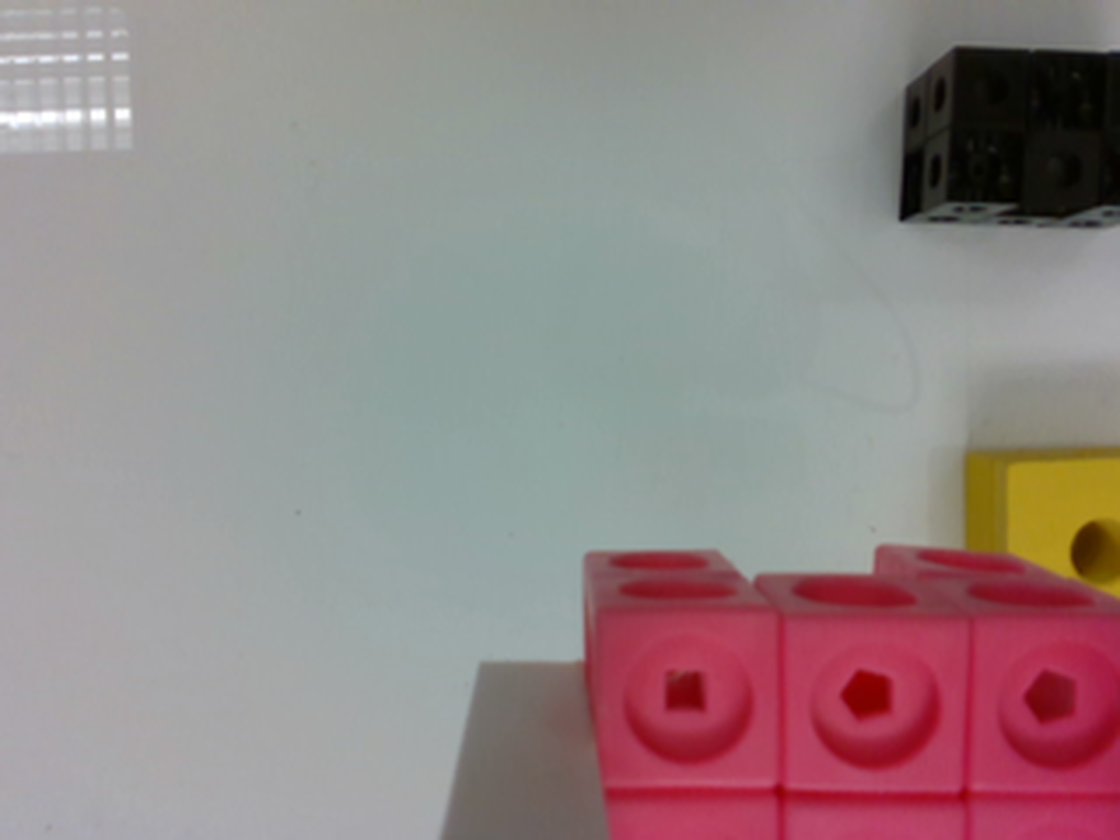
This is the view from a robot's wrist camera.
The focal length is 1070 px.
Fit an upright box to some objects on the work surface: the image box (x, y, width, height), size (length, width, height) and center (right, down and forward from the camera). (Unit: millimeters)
- black cube block: [914, 130, 108, 94]; [21, 20, 35]; [104, -62, 286] mm

